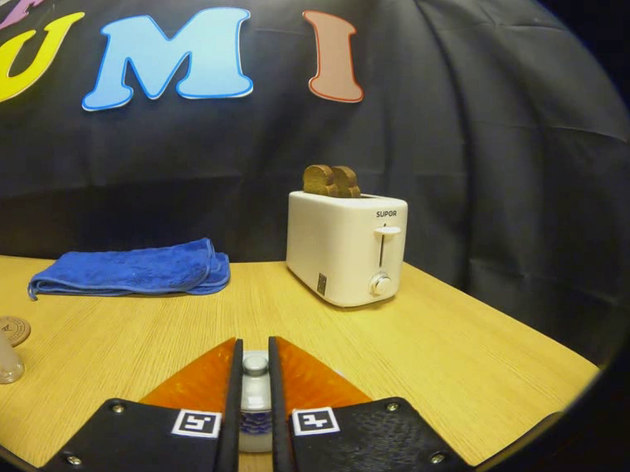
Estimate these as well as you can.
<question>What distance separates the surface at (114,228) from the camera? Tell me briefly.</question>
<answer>I'd say 41.6 centimeters.</answer>
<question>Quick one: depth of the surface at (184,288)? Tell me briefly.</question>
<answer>It's about 35.9 centimeters away.</answer>
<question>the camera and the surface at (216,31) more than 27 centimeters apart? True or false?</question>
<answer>True.</answer>
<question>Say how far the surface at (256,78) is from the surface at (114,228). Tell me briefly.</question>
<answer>Looks like 45.8 centimeters.</answer>
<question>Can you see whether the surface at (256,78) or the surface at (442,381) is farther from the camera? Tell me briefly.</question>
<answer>The surface at (256,78) is the more distant one.</answer>
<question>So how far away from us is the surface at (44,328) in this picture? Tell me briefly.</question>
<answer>Around 18.0 centimeters.</answer>
